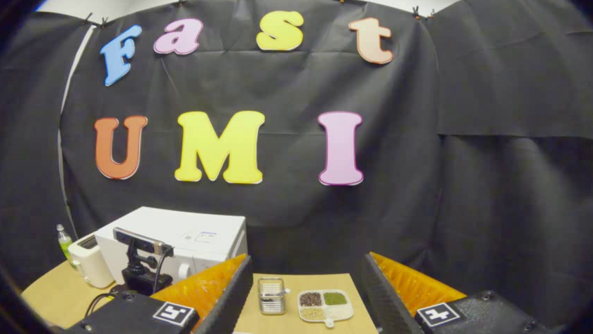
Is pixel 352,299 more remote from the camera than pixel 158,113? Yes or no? no
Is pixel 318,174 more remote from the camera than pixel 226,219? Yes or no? yes
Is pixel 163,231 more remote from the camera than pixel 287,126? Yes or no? no
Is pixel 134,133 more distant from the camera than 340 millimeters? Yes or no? yes
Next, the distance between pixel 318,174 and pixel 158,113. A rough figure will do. approximately 694 millimeters
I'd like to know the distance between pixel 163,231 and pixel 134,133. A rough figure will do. approximately 494 millimeters
